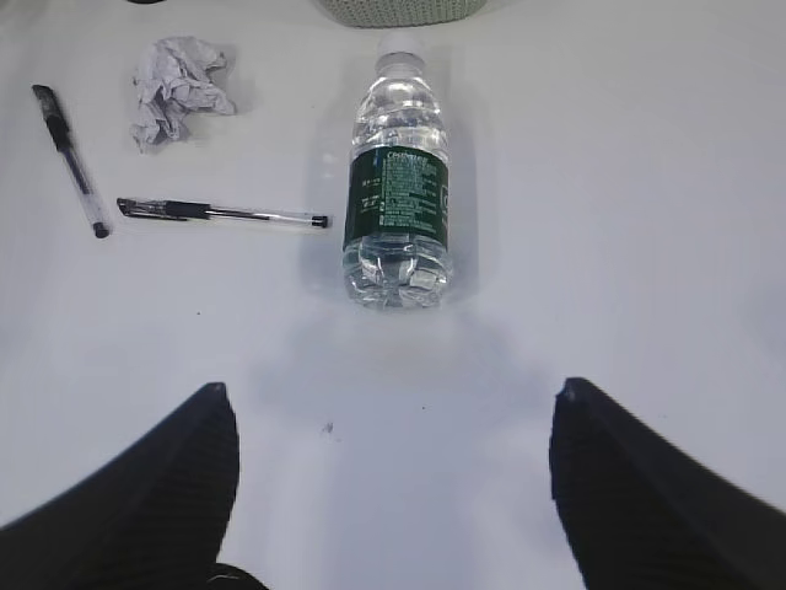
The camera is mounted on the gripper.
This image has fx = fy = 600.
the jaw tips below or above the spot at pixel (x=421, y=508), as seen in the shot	above
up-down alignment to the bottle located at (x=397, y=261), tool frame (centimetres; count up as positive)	-6
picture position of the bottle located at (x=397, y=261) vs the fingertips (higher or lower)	higher
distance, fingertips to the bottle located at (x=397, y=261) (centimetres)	21
